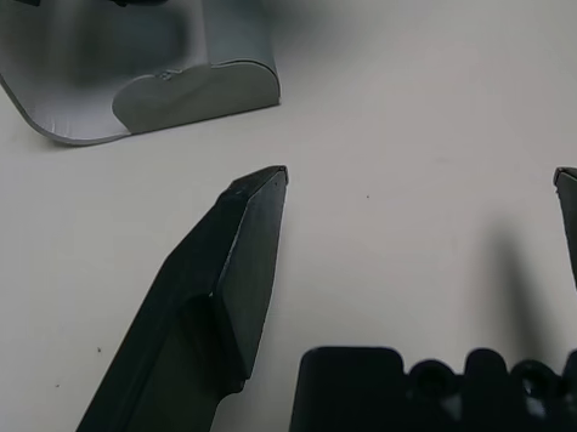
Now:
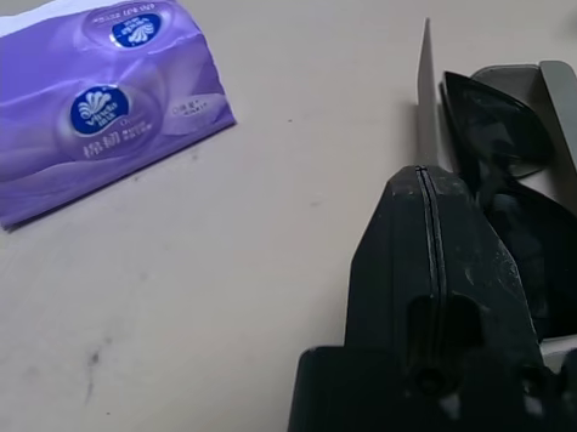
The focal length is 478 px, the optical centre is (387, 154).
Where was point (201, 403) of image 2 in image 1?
out of view
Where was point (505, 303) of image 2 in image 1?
on the gripper
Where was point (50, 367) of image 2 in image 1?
out of view
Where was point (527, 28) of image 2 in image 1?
out of view
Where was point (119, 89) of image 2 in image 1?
out of view
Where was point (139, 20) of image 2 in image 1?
out of view
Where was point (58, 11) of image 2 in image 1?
out of view
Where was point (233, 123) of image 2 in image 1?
out of view
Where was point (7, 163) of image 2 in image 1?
out of view
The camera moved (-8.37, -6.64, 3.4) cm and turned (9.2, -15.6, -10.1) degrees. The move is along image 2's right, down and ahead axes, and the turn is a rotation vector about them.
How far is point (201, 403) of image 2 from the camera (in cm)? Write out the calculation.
Match in image 1: out of view, so can't triangulate
Estimated depth ≈ 16.0 cm
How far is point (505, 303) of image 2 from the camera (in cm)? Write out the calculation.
Match in image 1: it moves with the camera, so can't triangulate
Estimated depth ≈ 7.5 cm
